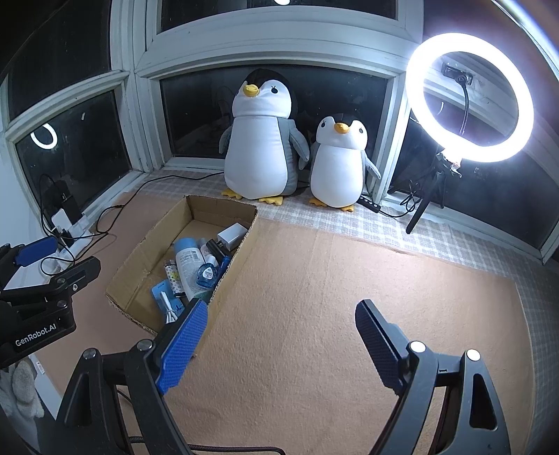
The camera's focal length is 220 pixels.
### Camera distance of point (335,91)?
39.6 cm

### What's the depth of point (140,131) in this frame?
51.4 cm

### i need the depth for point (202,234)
40.6 cm

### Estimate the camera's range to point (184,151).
63.3 cm

